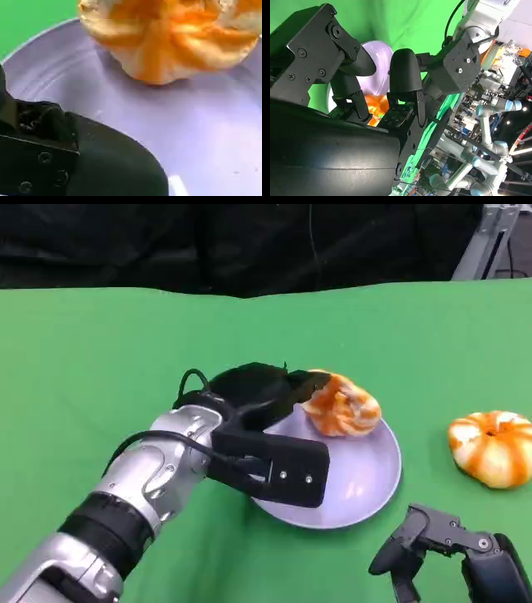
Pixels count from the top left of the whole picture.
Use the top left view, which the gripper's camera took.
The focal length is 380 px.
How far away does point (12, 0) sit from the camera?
319 millimetres

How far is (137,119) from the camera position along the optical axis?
0.744 feet

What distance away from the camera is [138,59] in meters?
0.21

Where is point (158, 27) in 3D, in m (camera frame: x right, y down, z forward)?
(0.014, -0.037, 0.198)

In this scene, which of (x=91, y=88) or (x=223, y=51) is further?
(x=91, y=88)

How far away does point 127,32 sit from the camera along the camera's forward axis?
0.20 m

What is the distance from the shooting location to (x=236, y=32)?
187 millimetres

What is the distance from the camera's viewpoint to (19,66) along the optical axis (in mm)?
233

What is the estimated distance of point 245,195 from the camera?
0.20m

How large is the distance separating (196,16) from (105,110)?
0.08 metres

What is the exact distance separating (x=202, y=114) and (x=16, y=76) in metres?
0.12

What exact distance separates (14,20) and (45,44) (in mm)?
75

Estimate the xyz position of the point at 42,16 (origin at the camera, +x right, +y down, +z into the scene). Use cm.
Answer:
(-7.4, -6.8, 30.2)

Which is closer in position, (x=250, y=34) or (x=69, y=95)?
(x=250, y=34)

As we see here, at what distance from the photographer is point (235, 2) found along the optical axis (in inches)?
6.99

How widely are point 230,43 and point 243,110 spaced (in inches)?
2.15

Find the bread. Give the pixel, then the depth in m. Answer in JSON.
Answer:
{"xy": [177, 3], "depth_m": 0.198}

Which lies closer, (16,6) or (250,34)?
(250,34)
